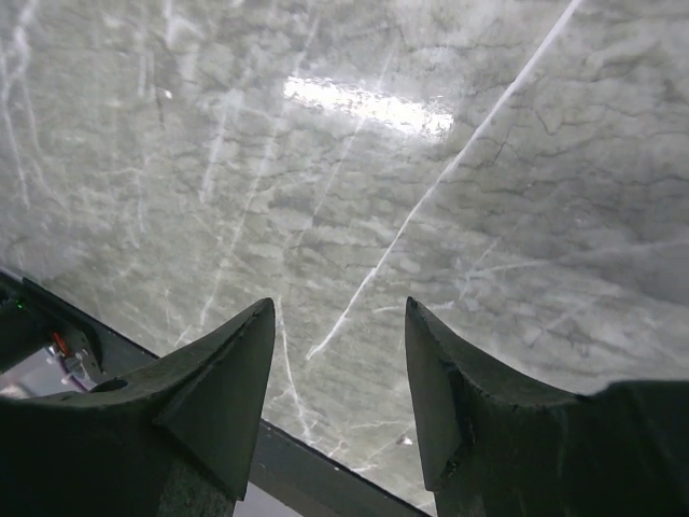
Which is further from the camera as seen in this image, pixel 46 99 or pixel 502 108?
pixel 46 99

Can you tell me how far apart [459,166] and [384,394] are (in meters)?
0.152

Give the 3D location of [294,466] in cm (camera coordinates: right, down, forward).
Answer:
(-5.1, 18.2, 36.5)

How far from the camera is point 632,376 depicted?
17.1 centimetres

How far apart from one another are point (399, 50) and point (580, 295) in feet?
0.379

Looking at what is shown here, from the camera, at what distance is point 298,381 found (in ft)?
0.973

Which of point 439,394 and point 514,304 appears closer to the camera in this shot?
point 439,394

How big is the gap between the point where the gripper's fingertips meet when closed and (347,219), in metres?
0.064

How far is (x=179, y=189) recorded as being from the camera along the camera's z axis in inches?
9.92

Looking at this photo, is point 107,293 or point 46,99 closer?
point 46,99

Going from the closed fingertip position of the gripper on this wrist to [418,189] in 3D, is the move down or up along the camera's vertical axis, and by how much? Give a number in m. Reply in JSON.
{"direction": "up", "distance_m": 0.046}

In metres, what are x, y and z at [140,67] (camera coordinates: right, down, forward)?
(-0.110, -0.098, 0.217)

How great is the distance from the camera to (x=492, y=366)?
0.087 metres

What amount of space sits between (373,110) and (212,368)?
120 millimetres

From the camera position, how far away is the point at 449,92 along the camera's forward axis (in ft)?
0.491

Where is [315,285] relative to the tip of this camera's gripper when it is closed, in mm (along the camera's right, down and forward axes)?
(-15, -2, 87)

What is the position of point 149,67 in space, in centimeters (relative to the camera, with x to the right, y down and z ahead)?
(-10.4, -9.7, 21.4)

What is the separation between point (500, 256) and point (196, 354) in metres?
0.126

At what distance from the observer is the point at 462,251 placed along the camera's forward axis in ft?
0.592

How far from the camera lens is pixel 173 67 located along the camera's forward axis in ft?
0.676

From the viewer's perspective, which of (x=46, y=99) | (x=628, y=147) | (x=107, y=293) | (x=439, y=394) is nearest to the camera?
(x=439, y=394)

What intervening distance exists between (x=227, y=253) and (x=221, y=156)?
2.55 inches

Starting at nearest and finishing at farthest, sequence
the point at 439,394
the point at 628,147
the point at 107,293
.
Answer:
the point at 439,394
the point at 628,147
the point at 107,293

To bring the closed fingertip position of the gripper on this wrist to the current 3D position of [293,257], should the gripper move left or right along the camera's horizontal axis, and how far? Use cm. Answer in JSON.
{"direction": "left", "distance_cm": 2.7}

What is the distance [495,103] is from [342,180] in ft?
0.241

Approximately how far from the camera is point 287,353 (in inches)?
11.21

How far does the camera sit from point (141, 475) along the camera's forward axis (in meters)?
0.061
